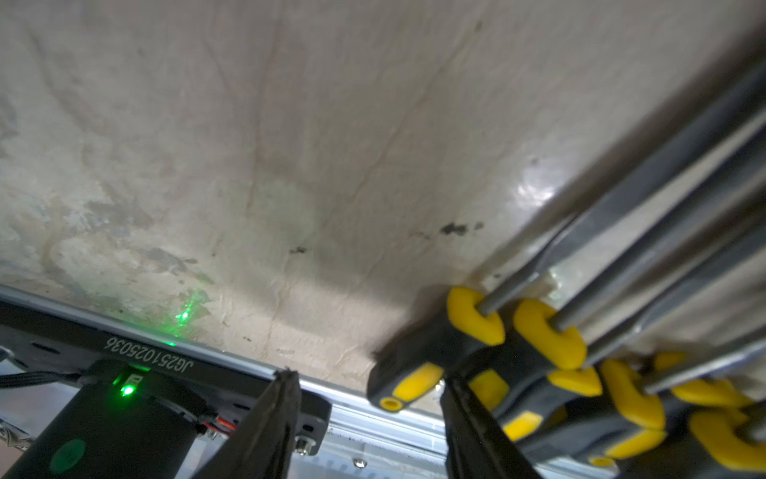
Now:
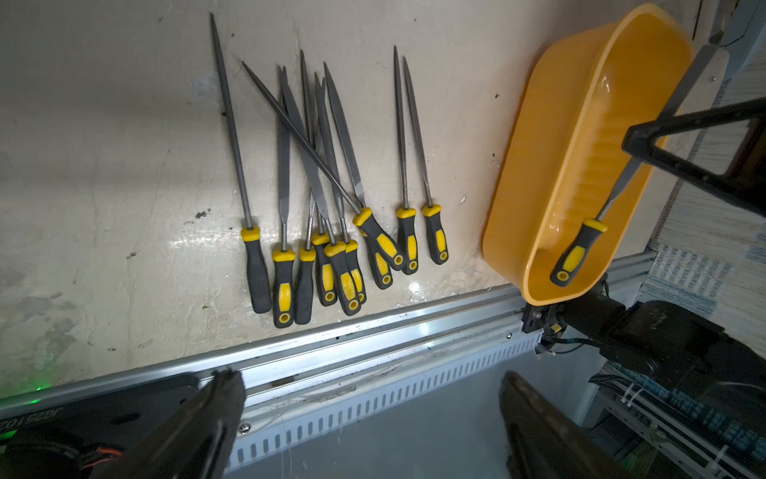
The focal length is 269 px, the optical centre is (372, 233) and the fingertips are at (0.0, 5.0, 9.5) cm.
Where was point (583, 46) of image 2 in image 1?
out of view
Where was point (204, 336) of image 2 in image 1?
[356, 376]
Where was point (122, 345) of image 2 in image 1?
[258, 340]
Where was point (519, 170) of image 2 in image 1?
out of view
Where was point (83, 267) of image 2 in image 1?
[228, 240]
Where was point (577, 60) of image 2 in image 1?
out of view
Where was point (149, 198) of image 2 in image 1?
[363, 163]
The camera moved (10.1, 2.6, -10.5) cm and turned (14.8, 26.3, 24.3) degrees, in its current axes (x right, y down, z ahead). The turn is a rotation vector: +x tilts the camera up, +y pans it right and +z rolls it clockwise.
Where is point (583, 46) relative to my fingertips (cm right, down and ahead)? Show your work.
In image 1: out of view, so can't triangulate
Estimated depth ≈ 20.3 cm
Right of the camera ≈ 16.1 cm
Down from the camera ≈ -13.2 cm
Offset = (right, down, depth) − fingertips = (16.1, -13.2, 20.3) − (0.0, 5.0, 9.5) = (16.1, -18.2, 10.8) cm
If I closed now, would that point be between the fingertips? no
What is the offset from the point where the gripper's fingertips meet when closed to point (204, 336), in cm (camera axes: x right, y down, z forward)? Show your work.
In image 1: (356, 376)
Lens distortion: small
Corrected for the turn = (356, 376) rotated by (-14.8, -26.3, -24.3) degrees = (308, 523)
Parallax in y = 523 − 336 = 187 px
Pixels from centre = 523 − 233 = 290 px
Depth = (focal length × move down − pixels from centre × move ahead) ÷ parallax = (269 × 2.6 − 290 × (-10.5)) ÷ 187 = (699.4 − (-3045)) ÷ 187 = 3744.4 ÷ 187 = 20.0 cm
Right of the camera ≈ -12.5 cm
Down from the camera ≈ 7.2 cm
Offset = (right, down, depth) − fingertips = (-12.5, 7.2, 20.0) − (0.0, 5.0, 9.5) = (-12.5, 2.2, 10.5) cm
If I closed now, would that point be between the fingertips? no
